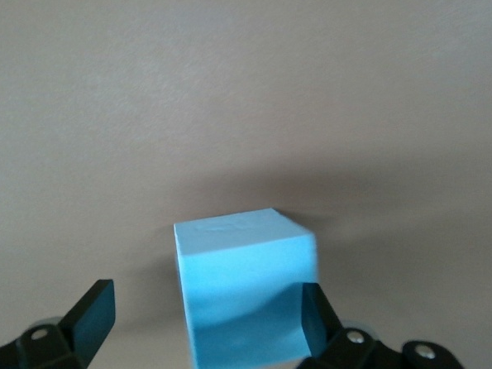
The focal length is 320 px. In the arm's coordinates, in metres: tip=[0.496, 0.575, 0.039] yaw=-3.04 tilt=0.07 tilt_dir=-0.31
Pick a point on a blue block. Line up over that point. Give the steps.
Blue block: pixel (243, 290)
Where the gripper would land: (210, 288)
Error right in the picture ≈ 0.017 m
Error up in the picture ≈ 0.009 m
Picture right, in the arm's axes = (cos(yaw), sin(yaw)) = (cos(-3.04), sin(-3.04)) = (-0.995, -0.101)
Picture up, in the arm's axes = (-sin(yaw), cos(yaw)) = (0.101, -0.995)
Move = error right × picture right + error up × picture up = 0.017 × (-0.995, -0.101) + 0.009 × (0.101, -0.995) = (-0.016, -0.011) m
Goal = tip + move = (0.496, 0.575) + (-0.016, -0.011) = (0.480, 0.564) m
Distance to move = √((-0.016)² + (-0.011)²) = 0.019 m
Lined up before moving (within 0.02 m)? 0.019 < 0.02, so yes
